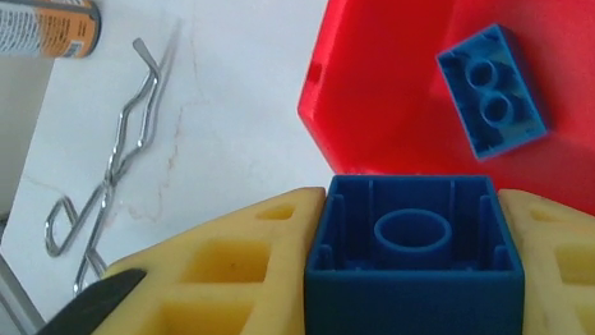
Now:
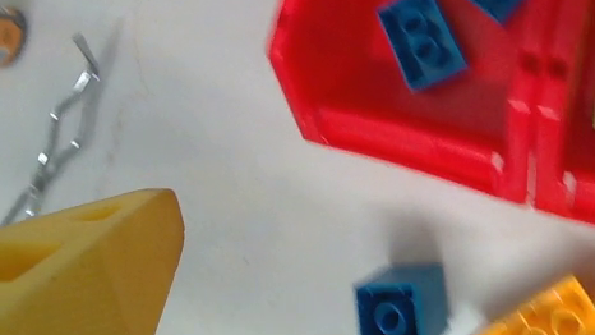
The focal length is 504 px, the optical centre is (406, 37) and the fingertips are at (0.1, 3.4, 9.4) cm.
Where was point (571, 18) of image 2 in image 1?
out of view
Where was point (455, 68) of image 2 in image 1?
[532, 133]
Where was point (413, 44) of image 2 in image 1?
[479, 99]
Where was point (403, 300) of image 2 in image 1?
out of view
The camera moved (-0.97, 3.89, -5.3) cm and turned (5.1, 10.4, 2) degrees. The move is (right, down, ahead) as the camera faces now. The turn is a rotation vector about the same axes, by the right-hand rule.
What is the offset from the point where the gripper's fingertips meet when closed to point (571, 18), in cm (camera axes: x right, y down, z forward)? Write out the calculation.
Match in image 1: out of view, so can't triangulate
Estimated depth ≈ 18.2 cm
Right of the camera = (x − centre x) × depth ÷ focal length = (571 − 406) × 18.2 ÷ 504 = 6.0 cm
Down from the camera = (y − centre y) × depth ÷ focal length = (18 − 37) × 18.2 ÷ 504 = -0.7 cm
From the fingertips = (right, down, depth) − fingertips = (6.0, -0.7, 18.2) − (0.1, 3.4, 9.4) = (5.9, -4.1, 8.8) cm
Between the fingers? no
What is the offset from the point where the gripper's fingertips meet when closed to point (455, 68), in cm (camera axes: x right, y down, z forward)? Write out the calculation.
Match in image 1: (532, 133)
Lens distortion: small
Corrected for the turn = (532, 133) rotated by (-5.1, -10.4, -2) degrees = (444, 174)
Disparity in y = 174 − 68 = 106 px
Pixels from centre = 174 − 37 = 137 px
Depth = (focal length × move down − pixels from centre × move ahead) ÷ disparity = (504 × 3.89 − 137 × (-5.3)) ÷ 106 = (1960.56 − (-726.1)) ÷ 106 = 2686.66 ÷ 106 = 25.3 cm
Right of the camera = (x − centre x) × depth ÷ focal length = (455 − 406) × 25.3 ÷ 504 = 2.5 cm
Down from the camera = (y − centre y) × depth ÷ focal length = (68 − 37) × 25.3 ÷ 504 = 1.6 cm
From the fingertips = (right, down, depth) − fingertips = (2.5, 1.6, 25.3) − (0.1, 3.4, 9.4) = (2.4, -1.8, 15.9) cm
Between the fingers? no
